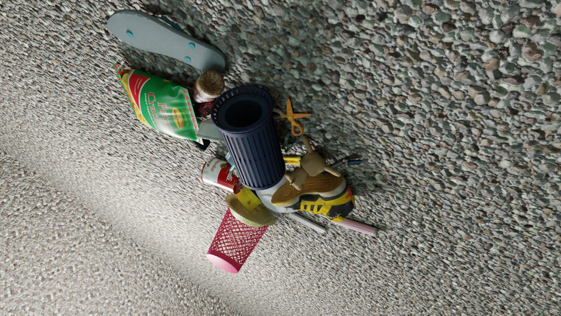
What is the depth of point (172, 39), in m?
0.860
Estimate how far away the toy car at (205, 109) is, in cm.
105.5
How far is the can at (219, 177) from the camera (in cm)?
125.9
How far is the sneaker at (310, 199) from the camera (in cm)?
111.0
